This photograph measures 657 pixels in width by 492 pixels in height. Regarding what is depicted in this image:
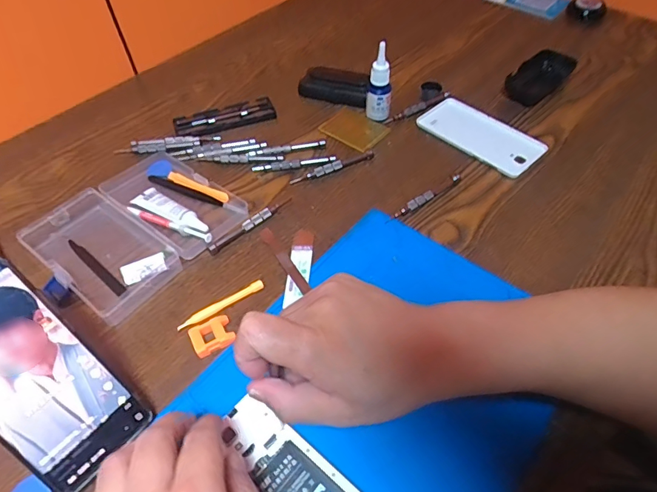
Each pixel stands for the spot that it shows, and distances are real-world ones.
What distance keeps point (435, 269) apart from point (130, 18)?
1055 mm

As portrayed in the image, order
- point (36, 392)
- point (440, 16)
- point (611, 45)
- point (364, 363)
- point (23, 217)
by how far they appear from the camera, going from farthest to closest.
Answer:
point (440, 16), point (611, 45), point (23, 217), point (36, 392), point (364, 363)

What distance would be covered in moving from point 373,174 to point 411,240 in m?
0.111

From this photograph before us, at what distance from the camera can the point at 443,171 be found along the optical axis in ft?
1.639

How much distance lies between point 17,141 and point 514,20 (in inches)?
30.44

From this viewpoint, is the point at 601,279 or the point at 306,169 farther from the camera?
the point at 306,169

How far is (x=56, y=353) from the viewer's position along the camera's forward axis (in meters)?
0.313

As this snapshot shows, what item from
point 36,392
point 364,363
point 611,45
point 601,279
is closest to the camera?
point 364,363

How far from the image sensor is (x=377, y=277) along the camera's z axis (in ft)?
1.396

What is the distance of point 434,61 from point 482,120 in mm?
179

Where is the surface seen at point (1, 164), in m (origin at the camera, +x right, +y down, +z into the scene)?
(-0.394, -0.098, 0.537)

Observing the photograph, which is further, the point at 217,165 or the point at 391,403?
the point at 217,165

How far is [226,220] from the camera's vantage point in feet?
1.526

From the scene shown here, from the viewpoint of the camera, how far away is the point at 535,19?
2.448 feet

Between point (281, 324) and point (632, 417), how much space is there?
0.851 ft

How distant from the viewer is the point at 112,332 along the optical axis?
387 mm

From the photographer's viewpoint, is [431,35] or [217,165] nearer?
[217,165]

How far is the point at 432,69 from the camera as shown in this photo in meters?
0.663

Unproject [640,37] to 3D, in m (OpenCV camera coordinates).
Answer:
(0.459, -0.306, 0.654)

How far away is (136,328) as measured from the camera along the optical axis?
39.1 centimetres

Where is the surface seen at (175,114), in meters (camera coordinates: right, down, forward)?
(-0.201, -0.172, 0.582)

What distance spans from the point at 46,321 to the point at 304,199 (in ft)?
0.870

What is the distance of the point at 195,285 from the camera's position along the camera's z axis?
0.420 metres
